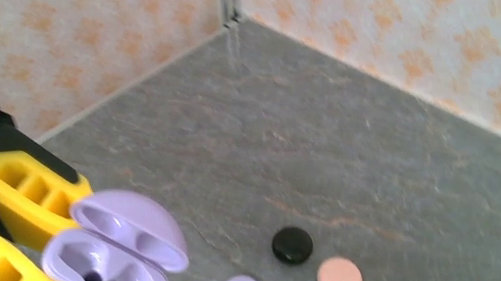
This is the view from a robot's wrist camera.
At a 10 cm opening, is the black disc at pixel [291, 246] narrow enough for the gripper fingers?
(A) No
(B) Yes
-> (B) Yes
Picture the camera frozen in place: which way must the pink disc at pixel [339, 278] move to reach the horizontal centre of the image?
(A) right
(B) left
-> (B) left
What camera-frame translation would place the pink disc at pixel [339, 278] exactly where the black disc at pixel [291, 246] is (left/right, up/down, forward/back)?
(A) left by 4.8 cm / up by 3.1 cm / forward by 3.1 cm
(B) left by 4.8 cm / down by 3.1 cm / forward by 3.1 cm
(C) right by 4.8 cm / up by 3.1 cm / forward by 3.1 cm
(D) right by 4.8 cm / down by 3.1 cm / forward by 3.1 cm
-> (A) left by 4.8 cm / up by 3.1 cm / forward by 3.1 cm
